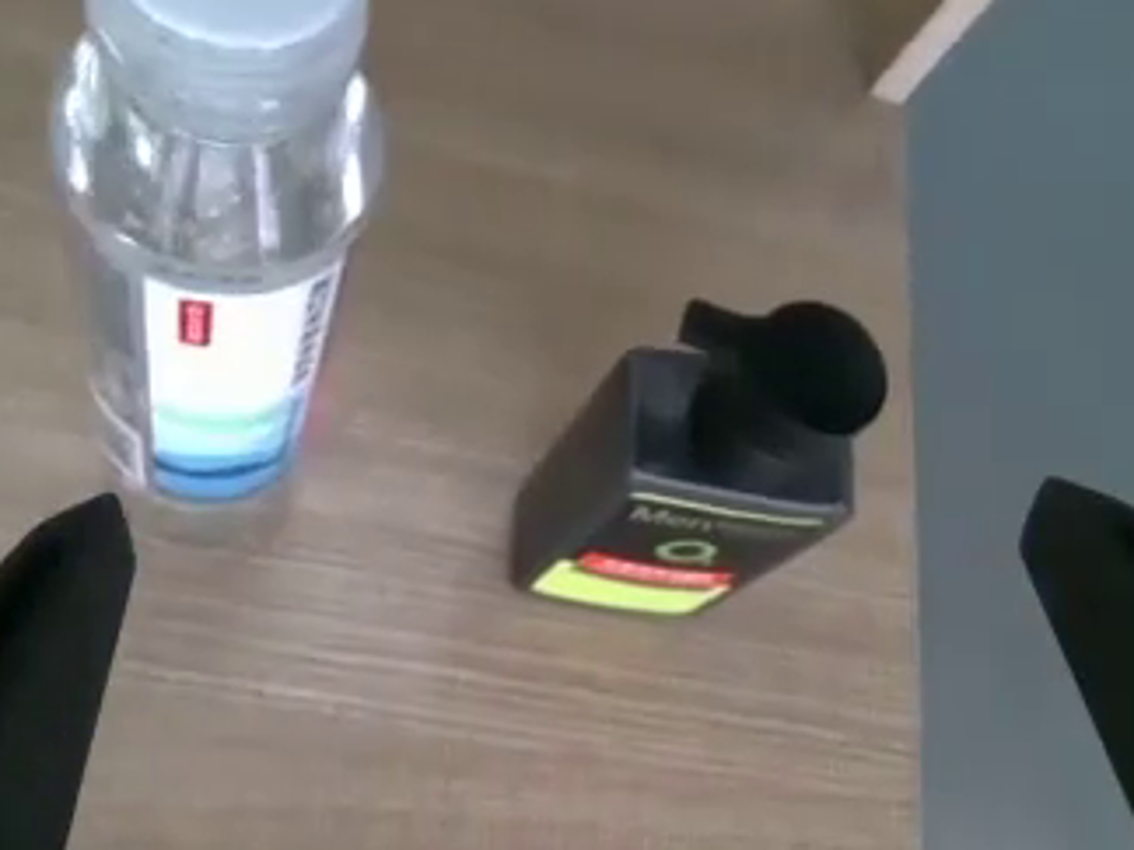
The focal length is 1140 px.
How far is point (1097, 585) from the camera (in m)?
0.11
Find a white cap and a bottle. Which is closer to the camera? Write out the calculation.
White cap: pixel (232, 29), depth ≈ 16.0 cm
Bottle: pixel (684, 487), depth ≈ 27.9 cm
Compare the depths: 16.0 < 27.9
Closer to the camera: white cap
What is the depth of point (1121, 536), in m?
0.10
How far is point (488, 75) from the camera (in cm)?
41.8
